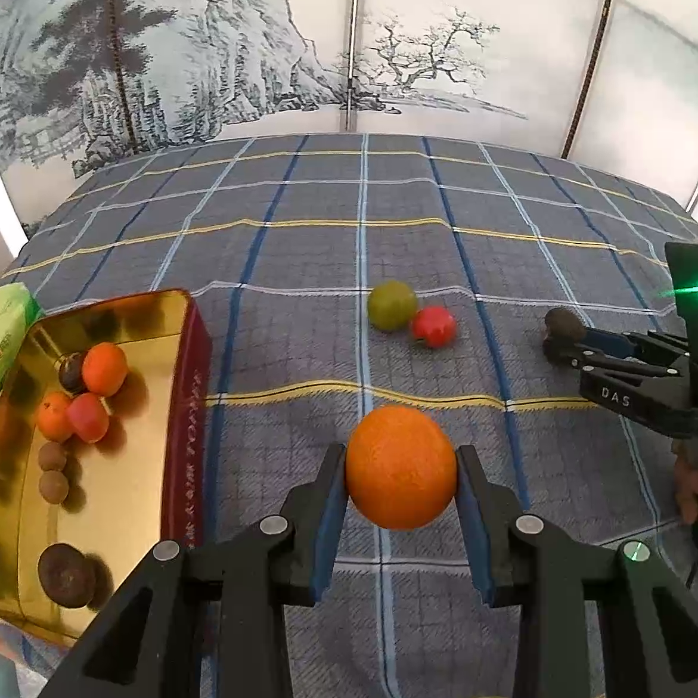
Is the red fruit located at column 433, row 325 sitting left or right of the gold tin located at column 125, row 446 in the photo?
right
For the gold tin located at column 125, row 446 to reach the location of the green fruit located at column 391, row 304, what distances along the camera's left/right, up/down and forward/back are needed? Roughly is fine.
right by 7 in, then up by 4 in, then forward by 3 in
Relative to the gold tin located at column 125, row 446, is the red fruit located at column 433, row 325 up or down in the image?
up
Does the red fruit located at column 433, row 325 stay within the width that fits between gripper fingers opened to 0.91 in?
no
